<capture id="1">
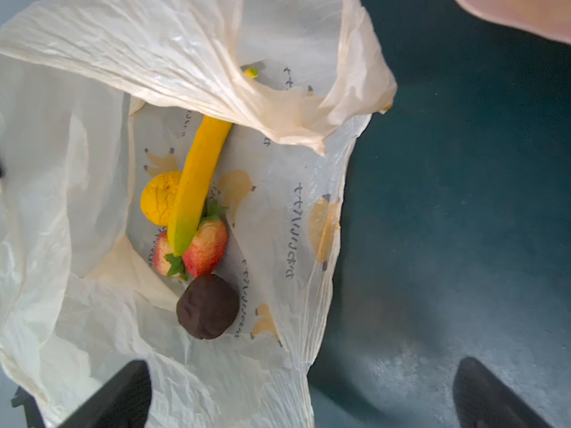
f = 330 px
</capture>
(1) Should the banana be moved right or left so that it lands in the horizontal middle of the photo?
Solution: right
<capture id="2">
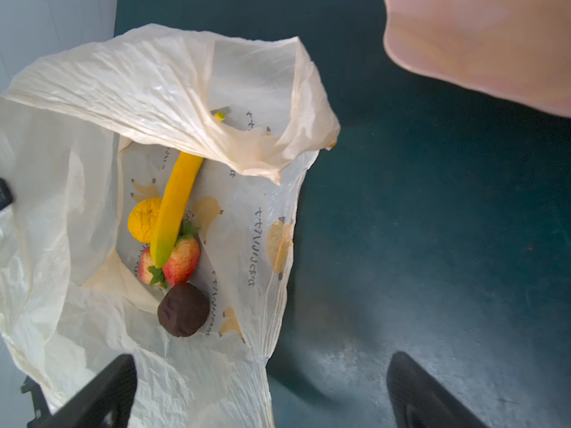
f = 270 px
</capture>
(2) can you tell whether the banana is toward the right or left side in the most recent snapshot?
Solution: left
